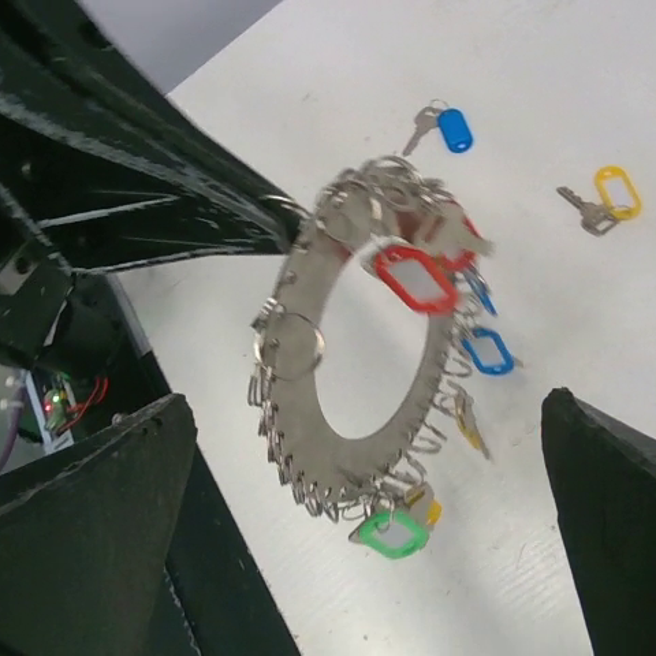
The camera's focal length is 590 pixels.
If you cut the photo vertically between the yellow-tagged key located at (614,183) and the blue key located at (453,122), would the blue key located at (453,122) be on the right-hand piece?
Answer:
no
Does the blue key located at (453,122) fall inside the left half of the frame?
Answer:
no
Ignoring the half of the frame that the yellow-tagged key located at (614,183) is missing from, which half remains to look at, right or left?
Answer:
right
